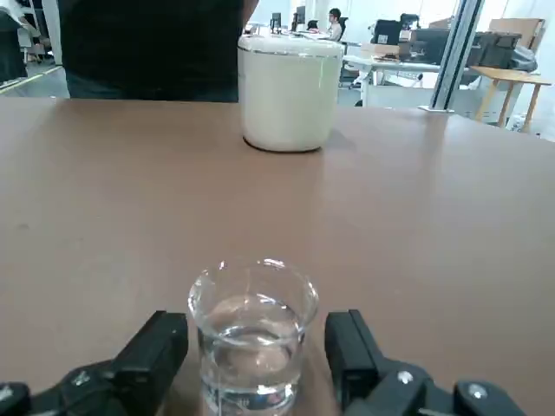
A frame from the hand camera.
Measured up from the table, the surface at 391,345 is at 0 cm.
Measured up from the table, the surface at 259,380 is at 3 cm.
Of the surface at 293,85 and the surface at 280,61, the surface at 280,61 is higher.
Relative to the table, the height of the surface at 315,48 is 13 cm.
